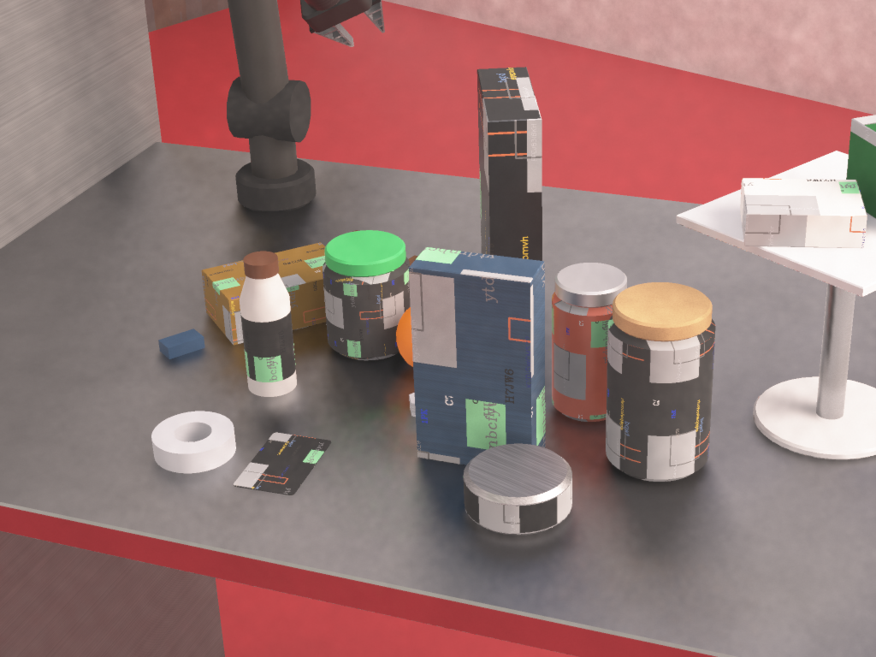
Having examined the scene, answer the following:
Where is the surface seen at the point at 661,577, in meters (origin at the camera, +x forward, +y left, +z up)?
(1.161, -0.165, -0.183)

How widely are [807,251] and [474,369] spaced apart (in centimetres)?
27.5

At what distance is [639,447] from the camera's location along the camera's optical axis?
1.26 m

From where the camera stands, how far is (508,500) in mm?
1198

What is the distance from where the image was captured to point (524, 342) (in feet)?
4.04

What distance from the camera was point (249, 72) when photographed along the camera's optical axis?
171.8cm

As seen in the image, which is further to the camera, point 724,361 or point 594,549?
point 724,361

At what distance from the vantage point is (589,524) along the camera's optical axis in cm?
122.3

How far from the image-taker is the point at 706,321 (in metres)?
1.22

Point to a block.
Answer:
(181, 344)

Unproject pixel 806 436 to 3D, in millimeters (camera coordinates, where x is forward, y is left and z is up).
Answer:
(1311, -306, -90)

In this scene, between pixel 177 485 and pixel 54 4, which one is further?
pixel 54 4

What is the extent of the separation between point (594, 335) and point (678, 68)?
12.186 ft

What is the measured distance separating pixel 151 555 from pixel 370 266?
33.9 cm

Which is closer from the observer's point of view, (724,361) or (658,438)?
(658,438)

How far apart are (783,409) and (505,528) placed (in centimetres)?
29.5

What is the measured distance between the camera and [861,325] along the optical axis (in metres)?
1.50

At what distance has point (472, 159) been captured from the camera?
427.9cm
